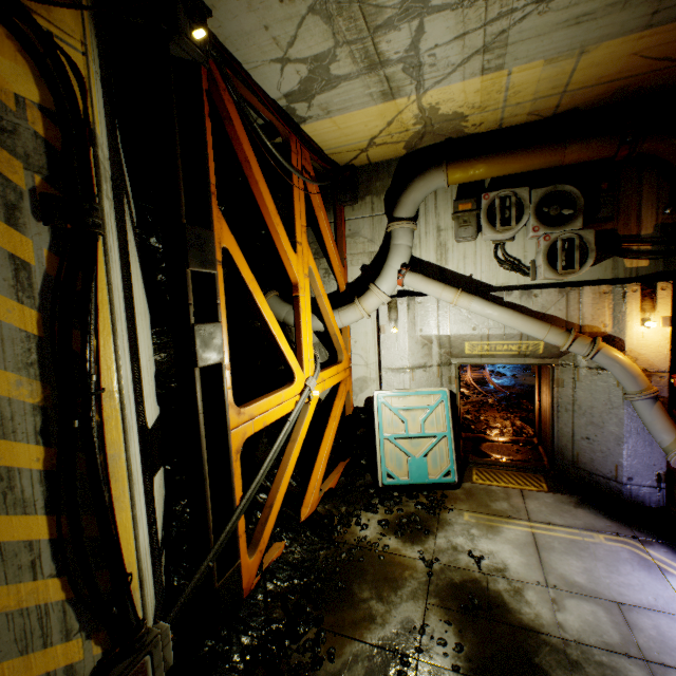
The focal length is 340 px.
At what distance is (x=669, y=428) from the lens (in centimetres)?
548

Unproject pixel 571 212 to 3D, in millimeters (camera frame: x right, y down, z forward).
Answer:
(4229, -2262, 6109)

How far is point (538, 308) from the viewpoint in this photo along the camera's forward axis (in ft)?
21.7

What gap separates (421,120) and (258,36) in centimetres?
322

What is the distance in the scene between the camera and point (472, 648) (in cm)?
379

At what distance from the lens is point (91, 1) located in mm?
2932

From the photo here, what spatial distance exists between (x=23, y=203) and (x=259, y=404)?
10.6 feet

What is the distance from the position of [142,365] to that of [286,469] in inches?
107

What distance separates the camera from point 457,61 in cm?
464

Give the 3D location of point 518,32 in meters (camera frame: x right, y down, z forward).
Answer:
(2.23, -3.78, 4.18)

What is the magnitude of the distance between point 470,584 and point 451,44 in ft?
23.5

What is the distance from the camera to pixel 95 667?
2.62 meters

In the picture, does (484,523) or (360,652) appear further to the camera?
(484,523)

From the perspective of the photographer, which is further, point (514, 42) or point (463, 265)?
point (463, 265)

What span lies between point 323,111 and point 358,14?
1890 millimetres

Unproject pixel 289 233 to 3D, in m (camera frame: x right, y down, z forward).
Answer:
(-0.84, -1.81, 5.89)

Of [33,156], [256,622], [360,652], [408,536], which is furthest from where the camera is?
[408,536]

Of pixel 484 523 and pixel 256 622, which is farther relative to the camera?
pixel 484 523

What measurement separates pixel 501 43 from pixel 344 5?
2.14 metres

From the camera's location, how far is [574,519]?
19.4ft

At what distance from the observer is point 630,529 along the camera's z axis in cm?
557

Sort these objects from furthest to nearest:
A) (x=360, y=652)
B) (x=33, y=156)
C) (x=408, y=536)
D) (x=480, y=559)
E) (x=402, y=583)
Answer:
(x=408, y=536), (x=480, y=559), (x=402, y=583), (x=360, y=652), (x=33, y=156)

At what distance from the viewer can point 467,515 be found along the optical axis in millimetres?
6148
